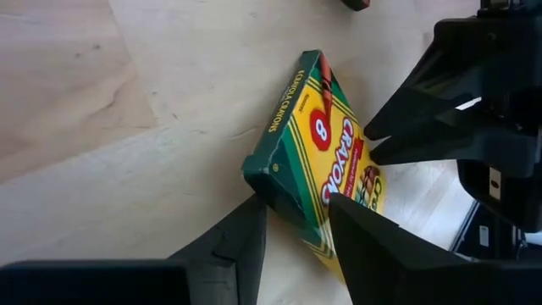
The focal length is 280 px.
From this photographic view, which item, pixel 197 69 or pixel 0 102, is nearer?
pixel 0 102

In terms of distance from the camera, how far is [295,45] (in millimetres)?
125

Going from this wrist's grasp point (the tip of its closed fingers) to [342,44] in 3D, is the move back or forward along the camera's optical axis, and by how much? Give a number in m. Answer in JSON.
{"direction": "forward", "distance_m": 0.039}

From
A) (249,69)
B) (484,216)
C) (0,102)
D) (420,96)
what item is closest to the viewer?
(0,102)

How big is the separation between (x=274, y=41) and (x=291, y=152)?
52 millimetres

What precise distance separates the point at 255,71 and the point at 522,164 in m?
0.147

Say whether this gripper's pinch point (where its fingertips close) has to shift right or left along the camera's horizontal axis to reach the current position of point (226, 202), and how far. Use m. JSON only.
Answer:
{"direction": "left", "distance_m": 0.028}

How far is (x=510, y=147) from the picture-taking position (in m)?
0.141

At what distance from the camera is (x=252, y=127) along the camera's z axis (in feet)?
0.366

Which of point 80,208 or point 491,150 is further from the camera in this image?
point 491,150

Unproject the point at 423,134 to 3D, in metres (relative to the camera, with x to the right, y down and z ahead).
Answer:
(0.086, -0.012, 0.156)

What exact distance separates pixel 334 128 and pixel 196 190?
0.065m

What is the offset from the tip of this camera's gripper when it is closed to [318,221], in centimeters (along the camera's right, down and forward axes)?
(0.7, 0.6, -0.5)

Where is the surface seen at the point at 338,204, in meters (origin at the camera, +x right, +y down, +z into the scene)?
(0.022, 0.017, 0.095)

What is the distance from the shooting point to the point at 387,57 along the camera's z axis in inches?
7.24

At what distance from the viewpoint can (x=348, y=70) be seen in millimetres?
154

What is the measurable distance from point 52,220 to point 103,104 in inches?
1.30

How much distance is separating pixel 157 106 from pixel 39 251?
49 millimetres

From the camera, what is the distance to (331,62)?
5.65 inches

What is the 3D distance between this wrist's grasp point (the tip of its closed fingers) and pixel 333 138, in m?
0.033

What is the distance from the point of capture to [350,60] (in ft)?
0.508

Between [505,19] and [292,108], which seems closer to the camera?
[292,108]

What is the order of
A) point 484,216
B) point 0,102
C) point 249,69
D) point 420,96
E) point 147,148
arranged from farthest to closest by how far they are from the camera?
point 484,216 > point 420,96 > point 249,69 > point 147,148 > point 0,102

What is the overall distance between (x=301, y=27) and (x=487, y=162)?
126 millimetres

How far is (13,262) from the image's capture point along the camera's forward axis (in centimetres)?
6.6

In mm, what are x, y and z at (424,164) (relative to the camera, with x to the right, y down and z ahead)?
(135, 9, 243)

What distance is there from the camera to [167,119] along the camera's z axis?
88 millimetres
